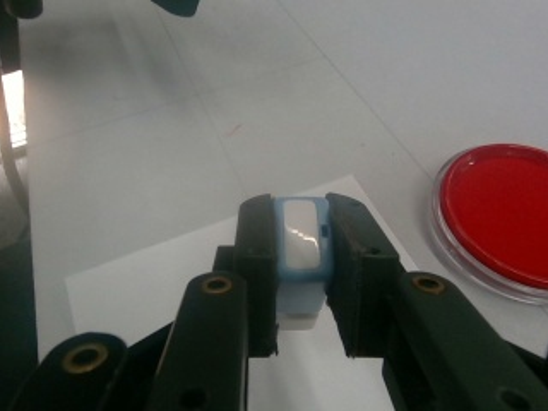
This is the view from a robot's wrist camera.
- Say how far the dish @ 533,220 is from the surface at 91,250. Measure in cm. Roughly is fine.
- 20 cm
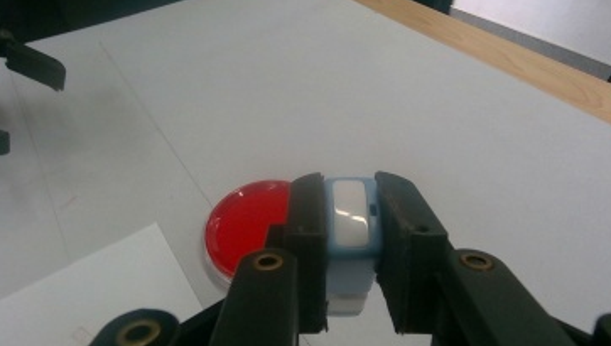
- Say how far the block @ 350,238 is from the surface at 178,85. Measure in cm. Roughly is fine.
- 33 cm
